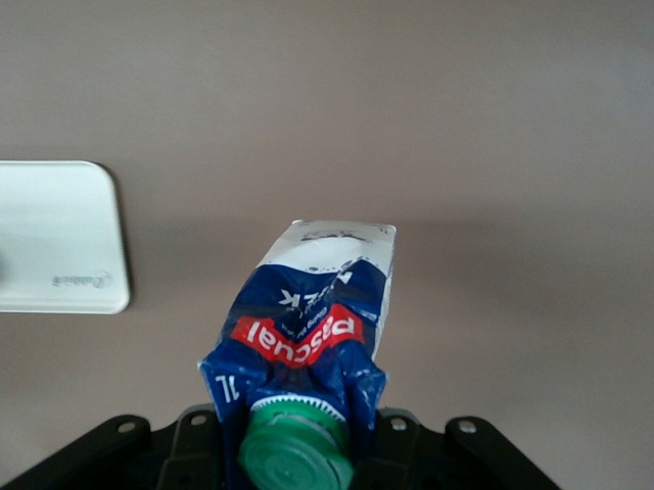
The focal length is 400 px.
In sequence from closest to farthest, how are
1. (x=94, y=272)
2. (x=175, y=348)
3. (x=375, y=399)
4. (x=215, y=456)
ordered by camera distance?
(x=215, y=456) → (x=375, y=399) → (x=94, y=272) → (x=175, y=348)

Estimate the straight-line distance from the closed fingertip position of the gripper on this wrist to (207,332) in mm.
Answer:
465

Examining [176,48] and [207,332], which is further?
[207,332]

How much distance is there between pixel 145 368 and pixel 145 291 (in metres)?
0.13

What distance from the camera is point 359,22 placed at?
18.34 inches

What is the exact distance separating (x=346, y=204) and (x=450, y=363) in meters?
0.29

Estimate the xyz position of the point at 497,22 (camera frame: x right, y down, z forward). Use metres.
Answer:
(0.197, -0.263, 0.460)

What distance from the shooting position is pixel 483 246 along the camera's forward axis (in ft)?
1.76

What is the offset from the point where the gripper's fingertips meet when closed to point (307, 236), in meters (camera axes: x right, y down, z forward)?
(-0.002, -0.065, 0.054)

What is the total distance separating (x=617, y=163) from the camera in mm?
498

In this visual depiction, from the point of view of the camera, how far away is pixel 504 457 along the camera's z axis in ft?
0.31

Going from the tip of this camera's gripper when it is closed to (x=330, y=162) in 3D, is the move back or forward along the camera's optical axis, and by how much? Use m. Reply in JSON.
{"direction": "forward", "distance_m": 0.350}

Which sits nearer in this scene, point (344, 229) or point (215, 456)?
point (215, 456)

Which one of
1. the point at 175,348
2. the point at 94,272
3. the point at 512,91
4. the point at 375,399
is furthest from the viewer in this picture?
the point at 175,348

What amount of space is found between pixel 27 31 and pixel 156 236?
0.29 metres

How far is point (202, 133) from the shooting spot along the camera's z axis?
510 mm

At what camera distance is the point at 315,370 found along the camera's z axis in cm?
12.4

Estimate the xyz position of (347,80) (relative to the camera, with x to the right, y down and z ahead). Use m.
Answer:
(0.023, -0.205, 0.485)

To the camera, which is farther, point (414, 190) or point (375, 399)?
point (414, 190)

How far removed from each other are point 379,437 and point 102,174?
54.5 centimetres

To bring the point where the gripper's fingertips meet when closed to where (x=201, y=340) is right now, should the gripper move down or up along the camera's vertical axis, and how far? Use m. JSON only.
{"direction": "down", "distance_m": 0.082}

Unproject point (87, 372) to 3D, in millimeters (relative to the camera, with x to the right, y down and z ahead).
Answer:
(-383, 199, 620)

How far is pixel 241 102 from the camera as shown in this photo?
0.50 m

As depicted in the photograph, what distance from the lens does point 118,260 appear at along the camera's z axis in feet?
1.83

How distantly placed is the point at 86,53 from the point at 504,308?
647 mm

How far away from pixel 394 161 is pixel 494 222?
156mm

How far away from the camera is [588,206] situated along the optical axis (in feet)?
1.69
